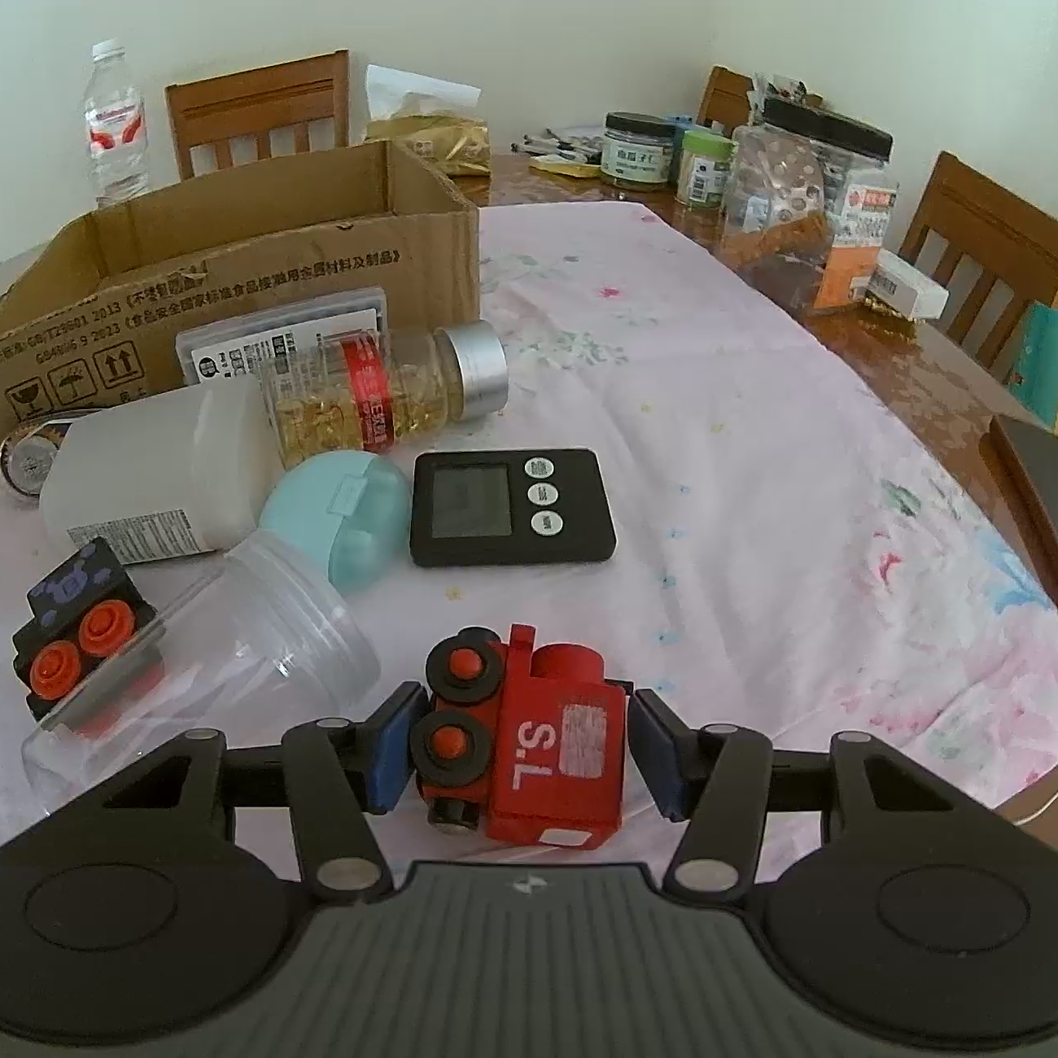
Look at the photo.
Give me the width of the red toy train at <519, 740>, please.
About 1.7 inches, judging by the image.
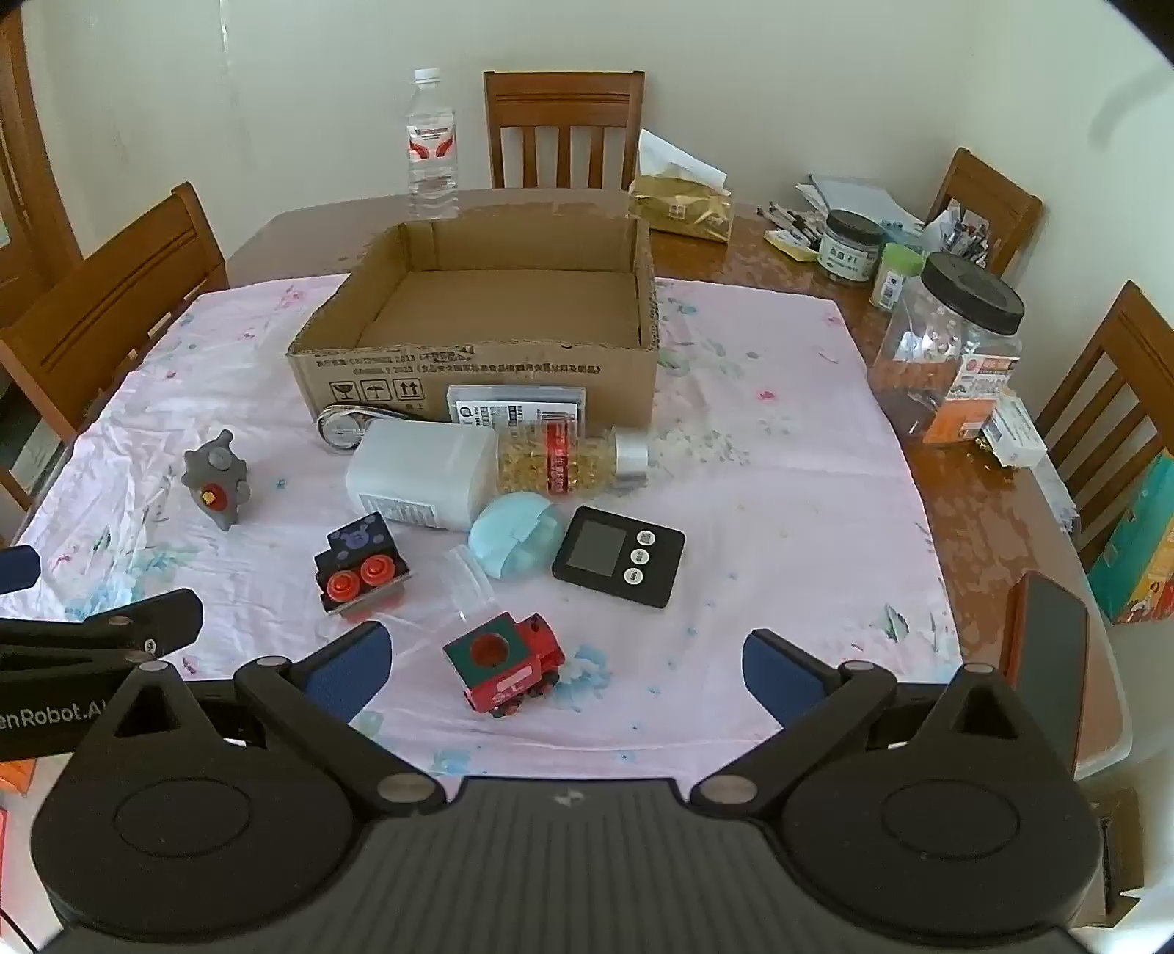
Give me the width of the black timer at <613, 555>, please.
About 2.7 inches, judging by the image.
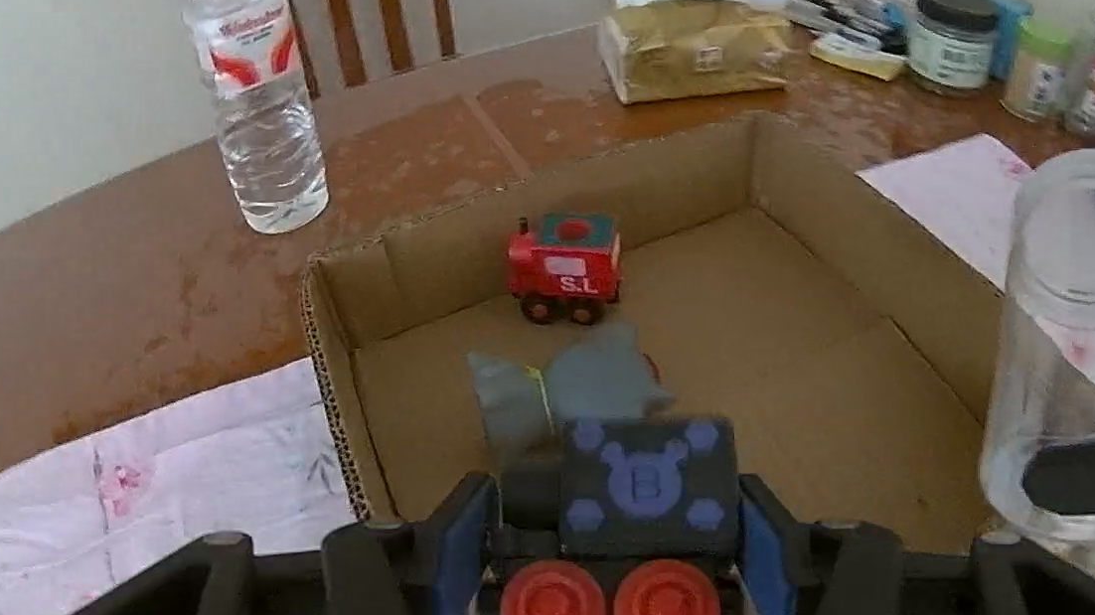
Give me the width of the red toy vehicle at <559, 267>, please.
About 2.0 inches, judging by the image.
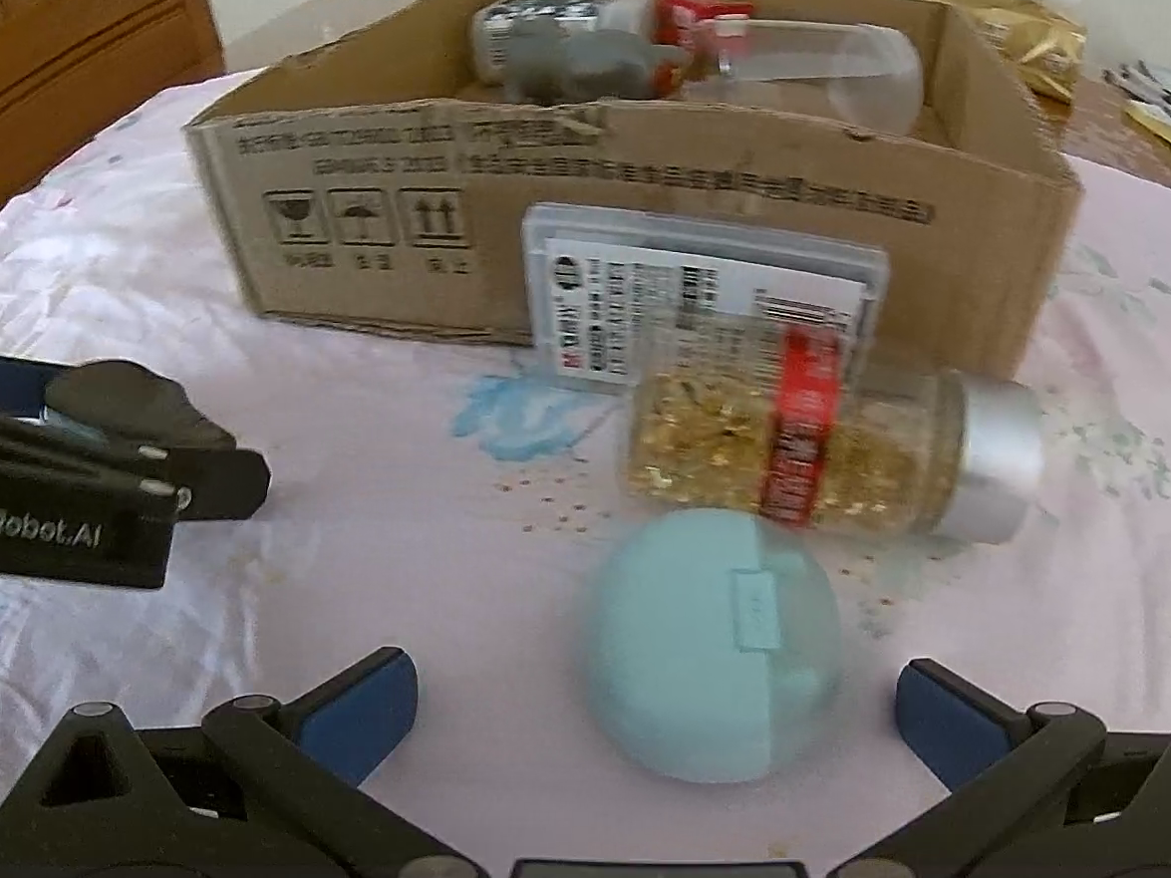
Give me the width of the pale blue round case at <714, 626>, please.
About 1.9 inches, judging by the image.
